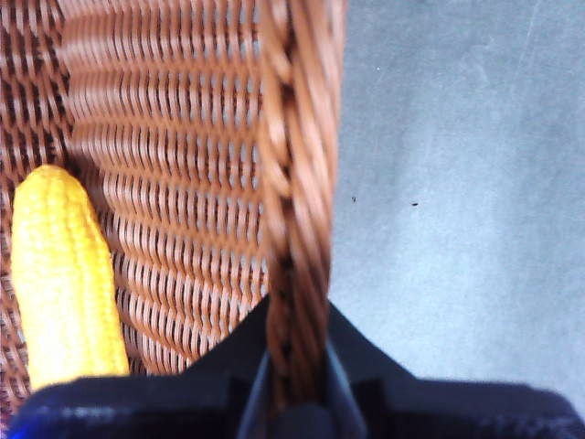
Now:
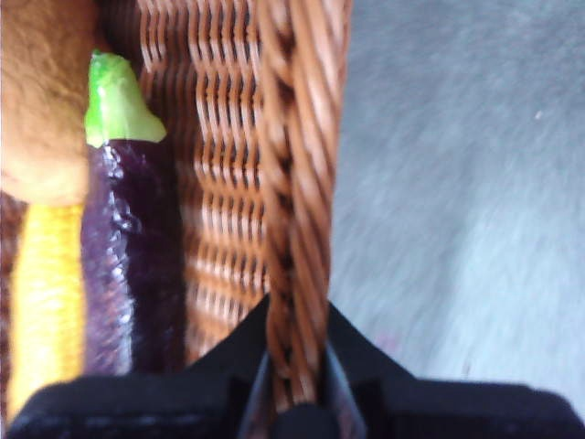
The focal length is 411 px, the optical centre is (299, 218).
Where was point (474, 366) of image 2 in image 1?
[355, 198]
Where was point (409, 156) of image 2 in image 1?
hidden
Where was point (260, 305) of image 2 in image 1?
on the gripper
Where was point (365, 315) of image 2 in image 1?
hidden
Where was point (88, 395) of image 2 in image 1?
on the gripper
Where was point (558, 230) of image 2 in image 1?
[386, 122]
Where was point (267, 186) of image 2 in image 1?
moved
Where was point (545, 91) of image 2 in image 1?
[376, 59]
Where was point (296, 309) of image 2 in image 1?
moved
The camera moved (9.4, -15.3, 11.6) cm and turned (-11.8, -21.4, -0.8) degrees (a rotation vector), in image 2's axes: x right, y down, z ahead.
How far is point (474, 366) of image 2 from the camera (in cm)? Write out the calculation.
In image 1: (355, 198)
Lens distortion: small
Corrected for the turn = (355, 198) rotated by (11.8, 21.4, 0.8) degrees = (535, 103)
Shift in y = 103 - 366 = -263 px
Pixels from centre = 103 - 218 = -115 px
Depth = (focal length * move down - pixels from centre * move ahead) / shift = (411 * (-15.3) - (-115) * 11.6) / (-263) = (-6288.3 - (-1334)) / (-263) = -4954.3 / (-263) = 18.8 cm
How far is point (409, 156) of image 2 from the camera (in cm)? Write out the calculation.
In image 1: hidden, so can't triangulate
Depth by eye ~ 17.8 cm
